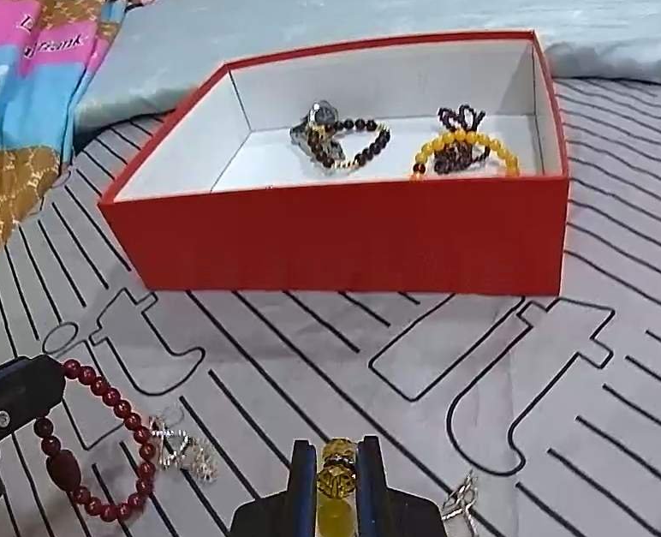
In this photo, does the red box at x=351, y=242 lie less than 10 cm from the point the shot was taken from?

No

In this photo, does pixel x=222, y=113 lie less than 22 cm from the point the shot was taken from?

No

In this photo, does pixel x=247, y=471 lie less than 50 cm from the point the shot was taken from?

Yes

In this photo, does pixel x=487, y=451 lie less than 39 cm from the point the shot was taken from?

Yes

